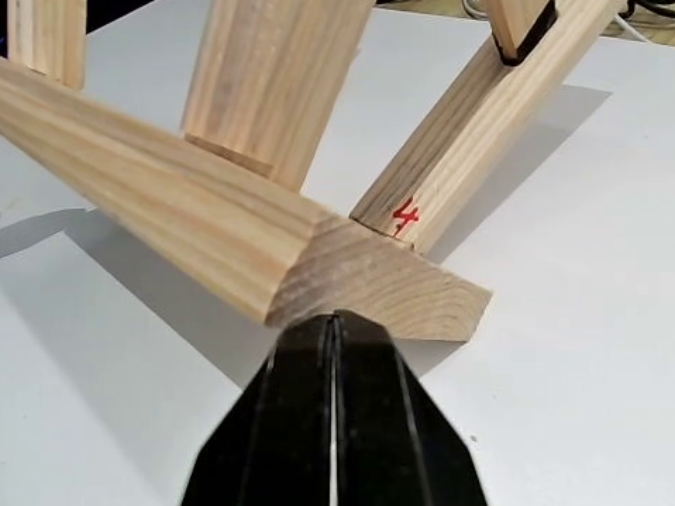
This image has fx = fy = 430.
Input: Does the seat board located at (137, 174) lie beyond 20 cm of the camera? Reply YES or NO.
Output: NO
Input: What's the distance from my viewpoint to the spot at pixel (0, 196) in centimeters?
Output: About 36.6 cm.
Input: The spot at pixel (257, 379) is how far from the camera in centimeters?
Output: Approximately 7.4 cm.
Input: Compute the depth of the spot at pixel (550, 337) in camera coordinates. Report lengths in centimeters.
Output: I'd say 18.7 cm.
Input: Length of the straight line joining the spot at pixel (112, 426) and the seat board located at (137, 174) in centimeters?
Output: Roughly 14.1 cm.
Input: Which object, the spot at pixel (112, 426) or the spot at pixel (295, 79), has more distance to the camera?
Output: That would be the spot at pixel (112, 426).
